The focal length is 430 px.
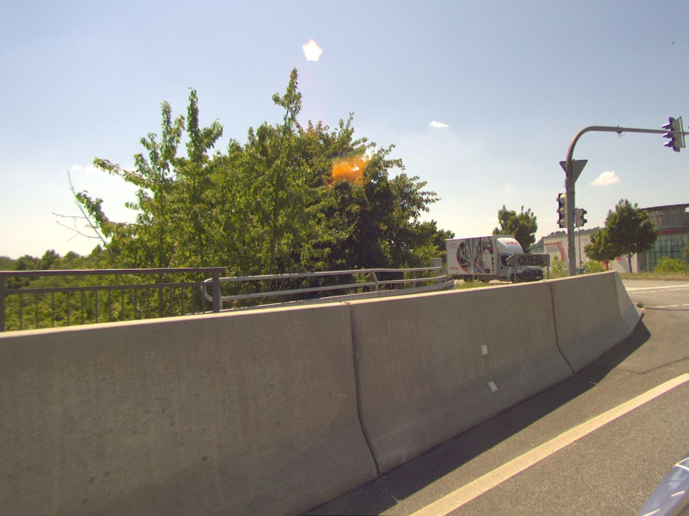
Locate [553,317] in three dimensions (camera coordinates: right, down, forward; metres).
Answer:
(2.63, 0.71, 5.36)

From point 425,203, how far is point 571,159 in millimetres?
4800

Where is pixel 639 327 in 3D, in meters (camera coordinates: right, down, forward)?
(5.83, 1.32, 8.44)

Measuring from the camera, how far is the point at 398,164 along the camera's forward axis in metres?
15.4

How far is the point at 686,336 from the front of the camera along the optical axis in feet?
24.6

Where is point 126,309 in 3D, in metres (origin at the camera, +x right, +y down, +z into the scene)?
(-3.50, 0.80, 6.87)

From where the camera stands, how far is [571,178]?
13.7 meters

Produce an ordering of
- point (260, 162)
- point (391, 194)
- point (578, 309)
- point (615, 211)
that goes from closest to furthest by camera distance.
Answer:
1. point (578, 309)
2. point (260, 162)
3. point (391, 194)
4. point (615, 211)

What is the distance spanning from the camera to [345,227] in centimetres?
1263

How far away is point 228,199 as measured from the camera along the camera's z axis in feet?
33.2

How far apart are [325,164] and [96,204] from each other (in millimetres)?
7735

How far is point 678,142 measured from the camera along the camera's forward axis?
1718 centimetres

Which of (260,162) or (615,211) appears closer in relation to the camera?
(260,162)

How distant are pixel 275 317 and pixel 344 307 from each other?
5.53 ft

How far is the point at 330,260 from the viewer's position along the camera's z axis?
11.7 m

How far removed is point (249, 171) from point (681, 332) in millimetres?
8791

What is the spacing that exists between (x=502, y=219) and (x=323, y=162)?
4241cm

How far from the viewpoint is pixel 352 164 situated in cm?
1480

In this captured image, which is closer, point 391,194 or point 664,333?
point 664,333

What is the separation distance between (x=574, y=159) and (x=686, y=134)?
24.4 ft

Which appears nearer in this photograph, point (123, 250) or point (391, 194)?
point (123, 250)

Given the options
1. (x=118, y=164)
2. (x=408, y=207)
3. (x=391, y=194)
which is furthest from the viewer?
(x=391, y=194)

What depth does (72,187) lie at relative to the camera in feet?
20.9
